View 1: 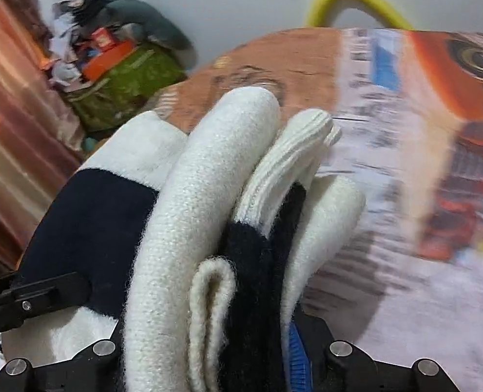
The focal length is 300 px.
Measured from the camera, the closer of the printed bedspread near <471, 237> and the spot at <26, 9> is the printed bedspread near <471, 237>.
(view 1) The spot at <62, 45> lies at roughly 1.44 metres from the camera.
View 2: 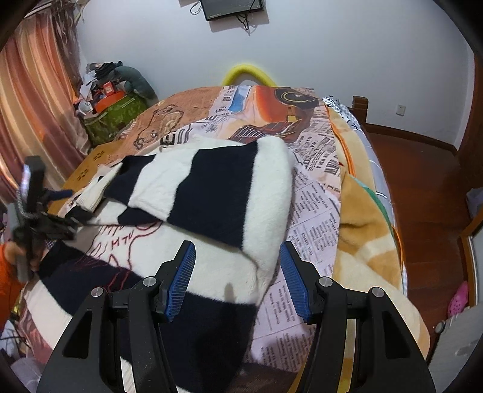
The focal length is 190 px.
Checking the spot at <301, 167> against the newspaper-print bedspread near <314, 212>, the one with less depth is the newspaper-print bedspread near <314, 212>.
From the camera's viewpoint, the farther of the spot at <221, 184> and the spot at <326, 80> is the spot at <326, 80>.
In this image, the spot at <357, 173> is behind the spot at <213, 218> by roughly 0.11 metres.
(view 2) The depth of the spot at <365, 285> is 0.13 metres.
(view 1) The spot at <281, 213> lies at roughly 0.11 metres from the camera.
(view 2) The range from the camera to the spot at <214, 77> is 1.24 metres.
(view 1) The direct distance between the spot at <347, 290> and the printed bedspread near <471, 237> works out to 0.11 metres.
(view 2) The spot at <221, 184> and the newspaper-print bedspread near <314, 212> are 0.11 metres apart.
